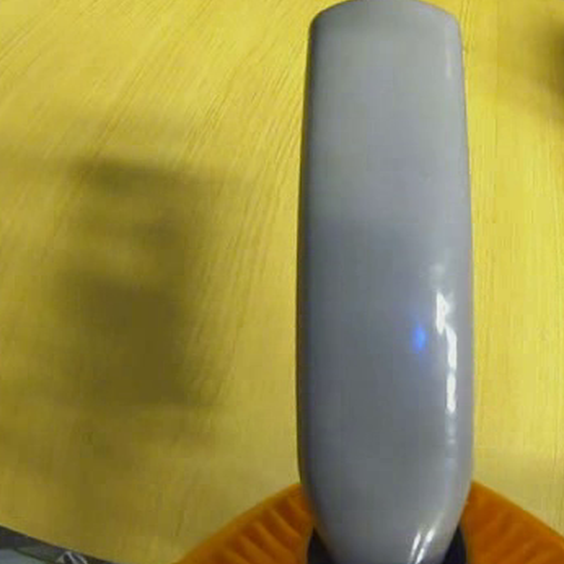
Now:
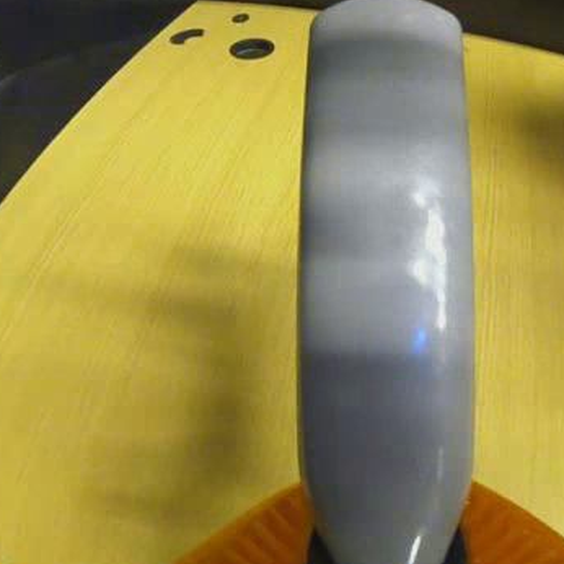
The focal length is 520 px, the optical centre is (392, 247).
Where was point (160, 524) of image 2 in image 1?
[78, 410]
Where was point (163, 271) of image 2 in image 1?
[107, 120]
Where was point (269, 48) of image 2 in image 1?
out of view
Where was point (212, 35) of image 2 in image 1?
out of view
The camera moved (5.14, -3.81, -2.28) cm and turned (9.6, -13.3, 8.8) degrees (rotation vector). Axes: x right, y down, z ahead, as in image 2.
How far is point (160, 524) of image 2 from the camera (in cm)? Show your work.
In image 1: (78, 410)
Lens distortion: too large to triangulate
Depth by eye: about 25.5 cm
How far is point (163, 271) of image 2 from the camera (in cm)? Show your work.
In image 1: (107, 120)
Lens distortion: too large to triangulate
Depth by eye: about 37.2 cm
